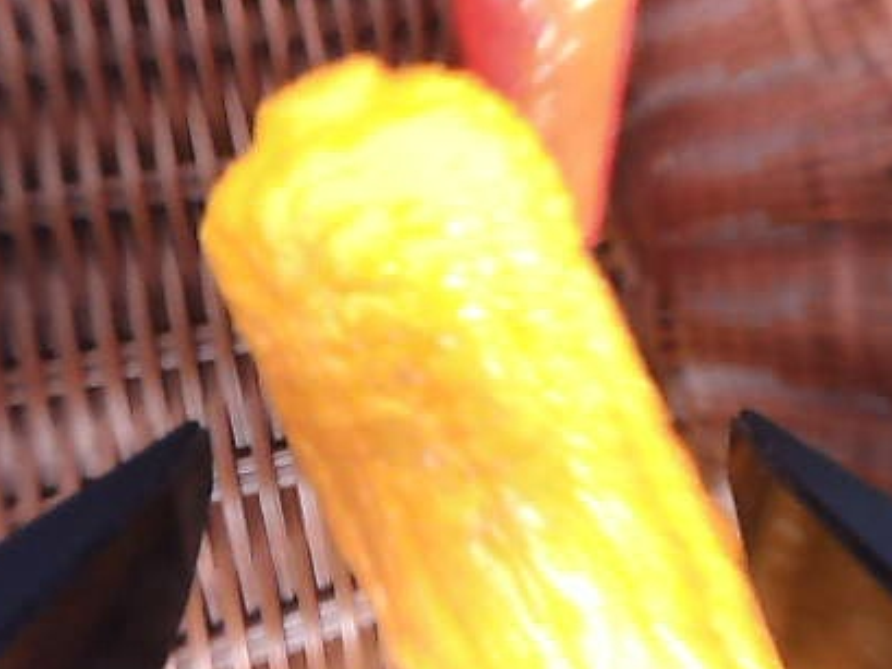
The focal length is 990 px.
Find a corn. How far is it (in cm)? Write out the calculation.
Location: (478, 445)
Edges: (322, 507), (640, 360)
Size in pixels = √((640 - 322)² + (507 - 360)²) = 350 px
Real size ≈ 4.3 cm
Depth = focal length × real size / size in pixels = 990 × 4.3 / 350 = 12.2 cm
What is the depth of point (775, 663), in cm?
12.2
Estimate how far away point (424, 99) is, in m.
0.114
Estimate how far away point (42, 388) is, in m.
0.150
